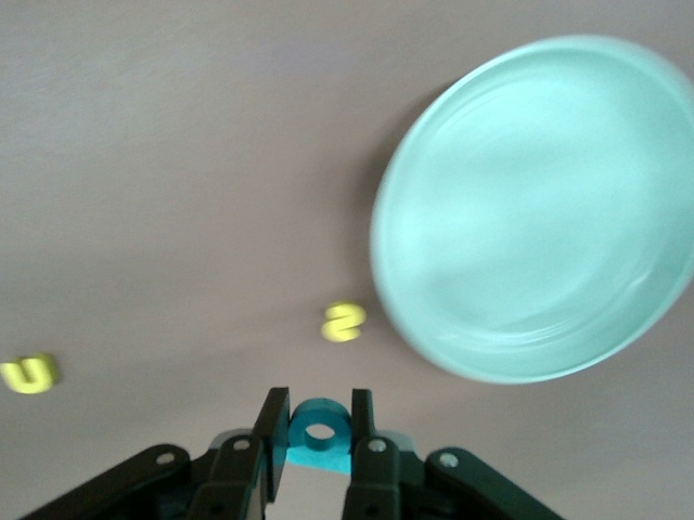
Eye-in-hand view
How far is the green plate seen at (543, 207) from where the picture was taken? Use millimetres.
255 mm
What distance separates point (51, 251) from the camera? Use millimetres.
243 mm
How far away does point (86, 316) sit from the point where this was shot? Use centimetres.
25.7 cm
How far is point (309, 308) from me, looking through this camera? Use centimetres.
26.7 cm
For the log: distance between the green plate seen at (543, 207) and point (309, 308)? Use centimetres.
15.7 cm
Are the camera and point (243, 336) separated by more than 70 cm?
No
